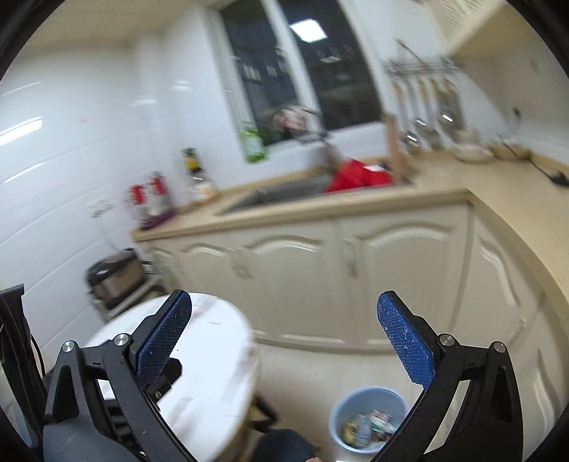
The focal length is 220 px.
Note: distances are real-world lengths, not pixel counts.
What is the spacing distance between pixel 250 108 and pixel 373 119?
72.1 centimetres

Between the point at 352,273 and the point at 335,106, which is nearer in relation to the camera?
the point at 352,273

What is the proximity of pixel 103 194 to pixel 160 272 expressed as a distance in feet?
2.025

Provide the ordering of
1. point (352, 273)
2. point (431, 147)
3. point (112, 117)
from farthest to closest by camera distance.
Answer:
point (112, 117) → point (431, 147) → point (352, 273)

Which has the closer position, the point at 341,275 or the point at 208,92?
the point at 341,275

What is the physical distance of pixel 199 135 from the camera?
1312 mm

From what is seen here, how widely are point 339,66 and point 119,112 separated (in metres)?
1.440

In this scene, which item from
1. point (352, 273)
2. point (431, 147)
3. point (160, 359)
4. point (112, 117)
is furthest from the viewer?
point (112, 117)

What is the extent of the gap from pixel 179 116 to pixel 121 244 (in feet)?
3.139

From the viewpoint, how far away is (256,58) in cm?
103.3

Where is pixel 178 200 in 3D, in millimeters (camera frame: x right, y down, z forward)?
(-720, -209, 1379)

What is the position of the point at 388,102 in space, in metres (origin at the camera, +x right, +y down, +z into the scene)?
(0.519, -0.639, 0.889)

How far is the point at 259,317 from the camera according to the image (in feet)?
3.330

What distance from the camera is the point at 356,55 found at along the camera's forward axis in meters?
0.843

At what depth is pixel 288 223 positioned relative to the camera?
2.320 feet

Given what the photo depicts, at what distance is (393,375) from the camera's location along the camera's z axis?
2.398 feet

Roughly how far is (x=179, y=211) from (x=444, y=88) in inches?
67.65

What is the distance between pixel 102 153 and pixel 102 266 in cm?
73.5

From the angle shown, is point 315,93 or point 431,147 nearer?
point 431,147

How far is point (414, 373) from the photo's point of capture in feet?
0.209

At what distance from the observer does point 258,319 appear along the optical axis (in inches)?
40.23

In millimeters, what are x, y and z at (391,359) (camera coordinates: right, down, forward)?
(494, 589, 812)

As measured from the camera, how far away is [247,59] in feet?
3.449
